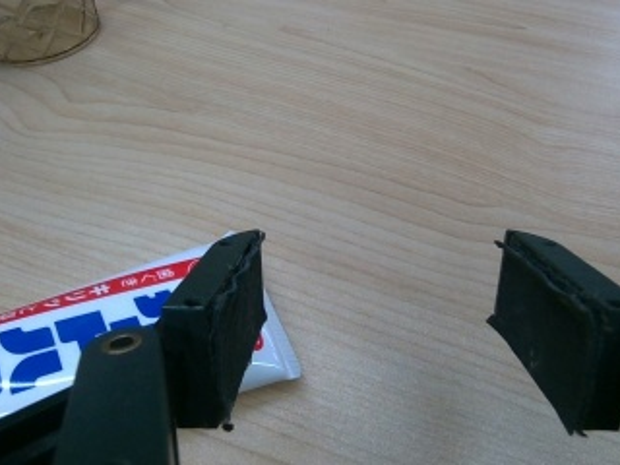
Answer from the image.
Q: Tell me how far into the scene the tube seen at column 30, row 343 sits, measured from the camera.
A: 0.122 m
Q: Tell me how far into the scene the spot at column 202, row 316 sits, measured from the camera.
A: 0.067 m
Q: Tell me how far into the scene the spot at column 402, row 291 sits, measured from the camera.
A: 0.155 m
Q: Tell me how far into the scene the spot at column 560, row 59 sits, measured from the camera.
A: 0.234 m
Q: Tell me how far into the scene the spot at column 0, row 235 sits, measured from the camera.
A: 0.182 m
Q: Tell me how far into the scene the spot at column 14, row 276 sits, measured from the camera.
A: 0.169 m
